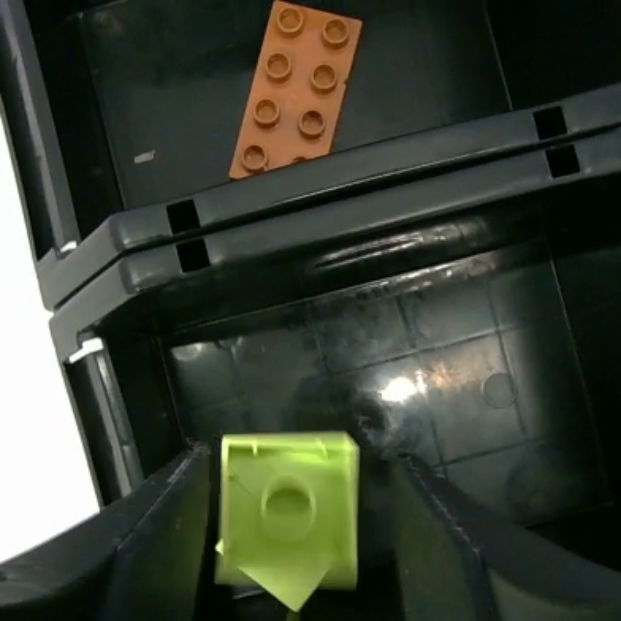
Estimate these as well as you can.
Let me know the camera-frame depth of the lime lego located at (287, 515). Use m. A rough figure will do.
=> 0.19
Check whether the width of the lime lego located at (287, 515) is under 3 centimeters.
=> no
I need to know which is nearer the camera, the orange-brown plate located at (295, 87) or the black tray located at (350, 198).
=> black tray
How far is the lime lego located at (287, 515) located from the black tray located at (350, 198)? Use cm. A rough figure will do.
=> 10
